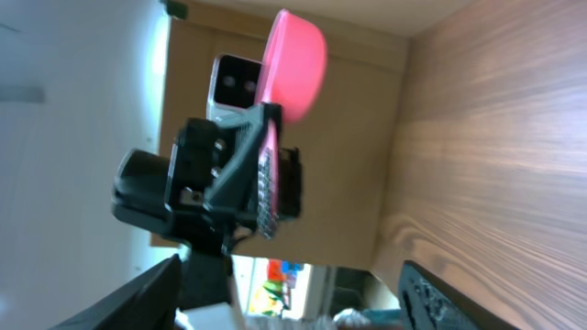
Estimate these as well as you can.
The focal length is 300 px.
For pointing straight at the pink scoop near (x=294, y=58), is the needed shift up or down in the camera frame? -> up
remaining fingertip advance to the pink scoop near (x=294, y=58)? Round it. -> 4 inches
